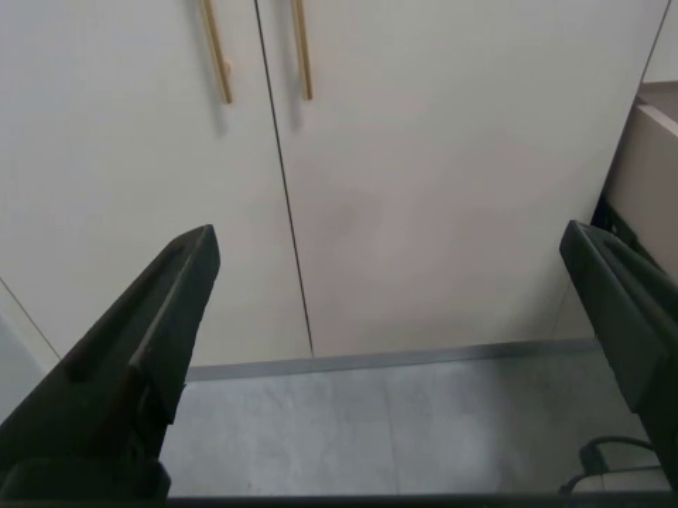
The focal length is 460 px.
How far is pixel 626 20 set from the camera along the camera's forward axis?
1.443 ft

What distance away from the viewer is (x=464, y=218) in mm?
578

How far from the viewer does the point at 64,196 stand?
502 mm

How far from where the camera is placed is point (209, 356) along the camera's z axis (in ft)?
2.315

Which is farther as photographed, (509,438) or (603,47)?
(509,438)

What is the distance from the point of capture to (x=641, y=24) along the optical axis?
0.443 m

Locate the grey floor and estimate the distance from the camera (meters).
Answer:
[375,415], 0.779 meters

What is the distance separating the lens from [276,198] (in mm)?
534

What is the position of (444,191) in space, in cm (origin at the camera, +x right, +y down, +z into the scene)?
(12.6, -7.5, 55.0)

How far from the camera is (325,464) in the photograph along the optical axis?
2.375ft

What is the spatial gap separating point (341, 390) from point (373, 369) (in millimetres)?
70

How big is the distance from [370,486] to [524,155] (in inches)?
20.73

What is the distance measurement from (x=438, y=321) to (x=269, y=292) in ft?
0.858

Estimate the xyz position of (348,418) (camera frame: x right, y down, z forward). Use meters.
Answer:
(0.016, 0.278, 0.777)

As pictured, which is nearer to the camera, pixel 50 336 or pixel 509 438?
pixel 50 336

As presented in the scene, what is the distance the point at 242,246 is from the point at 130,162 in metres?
0.155

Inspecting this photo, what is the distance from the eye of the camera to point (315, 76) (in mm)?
450

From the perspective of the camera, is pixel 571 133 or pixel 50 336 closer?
pixel 571 133
